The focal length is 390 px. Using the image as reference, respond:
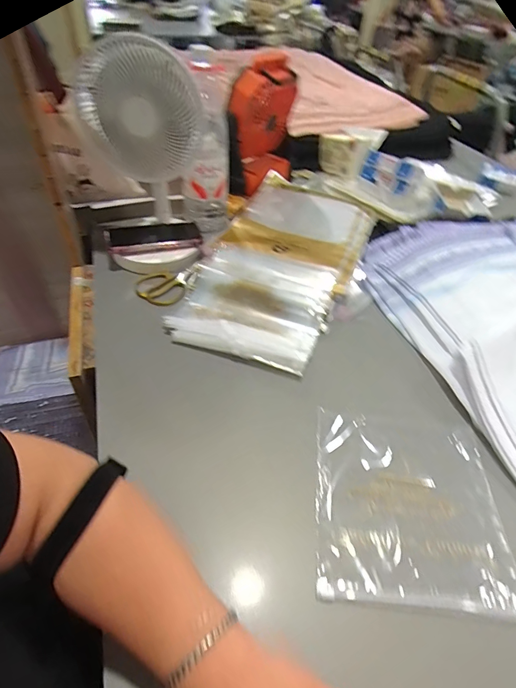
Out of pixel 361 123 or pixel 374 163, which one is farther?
pixel 361 123

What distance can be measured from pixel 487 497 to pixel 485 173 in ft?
3.140

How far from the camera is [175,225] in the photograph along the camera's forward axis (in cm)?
78.1

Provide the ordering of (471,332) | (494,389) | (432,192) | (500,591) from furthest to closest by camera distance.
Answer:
(432,192) > (471,332) > (494,389) > (500,591)

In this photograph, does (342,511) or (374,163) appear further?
(374,163)

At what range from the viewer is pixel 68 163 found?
0.676 meters

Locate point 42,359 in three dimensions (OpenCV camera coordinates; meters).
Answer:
(-0.434, 0.031, 0.790)

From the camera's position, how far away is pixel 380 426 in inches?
19.43

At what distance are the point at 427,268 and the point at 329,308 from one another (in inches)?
7.49

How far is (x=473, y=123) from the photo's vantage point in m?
1.910

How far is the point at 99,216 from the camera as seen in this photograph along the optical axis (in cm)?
86.7

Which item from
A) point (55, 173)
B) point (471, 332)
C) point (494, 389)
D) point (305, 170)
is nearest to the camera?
point (494, 389)

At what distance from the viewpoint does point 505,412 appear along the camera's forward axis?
0.480 m

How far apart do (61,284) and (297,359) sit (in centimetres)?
52.1

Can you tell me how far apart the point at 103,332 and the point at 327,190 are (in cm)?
67.6

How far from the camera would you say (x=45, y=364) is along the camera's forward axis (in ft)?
2.564

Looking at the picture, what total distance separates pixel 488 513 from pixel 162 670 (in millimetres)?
356

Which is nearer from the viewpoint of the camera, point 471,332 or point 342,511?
point 342,511

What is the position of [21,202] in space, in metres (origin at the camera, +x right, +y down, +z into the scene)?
(-0.403, -0.242, 0.666)

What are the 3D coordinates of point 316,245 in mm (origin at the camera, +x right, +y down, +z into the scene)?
(114, -194, 769)

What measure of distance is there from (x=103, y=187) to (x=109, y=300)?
0.793 feet

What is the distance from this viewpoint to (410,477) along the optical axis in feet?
1.485

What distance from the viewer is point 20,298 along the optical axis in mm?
776
